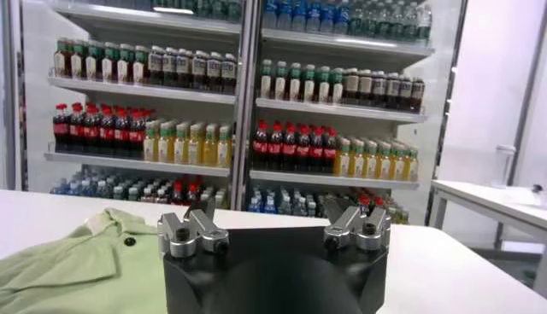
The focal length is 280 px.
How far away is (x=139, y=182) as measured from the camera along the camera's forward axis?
1502 millimetres

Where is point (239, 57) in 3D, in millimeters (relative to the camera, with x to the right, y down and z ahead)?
(-166, -453, 1258)

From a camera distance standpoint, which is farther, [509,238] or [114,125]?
[509,238]

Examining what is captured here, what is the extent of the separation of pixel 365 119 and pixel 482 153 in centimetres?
99.1

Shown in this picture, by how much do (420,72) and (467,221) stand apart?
1256 mm

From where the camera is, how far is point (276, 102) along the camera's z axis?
135.2cm

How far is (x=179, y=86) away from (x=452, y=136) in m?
1.832

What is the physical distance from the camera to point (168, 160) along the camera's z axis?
4.539ft

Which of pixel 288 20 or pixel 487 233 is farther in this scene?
pixel 487 233

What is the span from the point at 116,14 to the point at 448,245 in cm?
157.5

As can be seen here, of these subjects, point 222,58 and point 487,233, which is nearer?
point 222,58

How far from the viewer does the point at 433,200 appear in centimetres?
125.5

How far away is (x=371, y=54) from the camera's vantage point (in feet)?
4.832

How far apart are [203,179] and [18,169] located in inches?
55.62

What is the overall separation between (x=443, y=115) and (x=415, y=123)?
0.166 meters

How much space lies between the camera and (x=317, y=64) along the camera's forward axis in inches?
62.81

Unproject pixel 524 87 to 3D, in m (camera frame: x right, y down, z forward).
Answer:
(1.715, -0.490, 1.923)

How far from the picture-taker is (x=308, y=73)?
4.582 ft

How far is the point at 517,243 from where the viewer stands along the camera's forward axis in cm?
206.8

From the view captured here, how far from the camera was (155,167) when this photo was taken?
134.3 centimetres

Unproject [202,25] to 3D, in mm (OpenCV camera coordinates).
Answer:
(-349, -631, 1319)
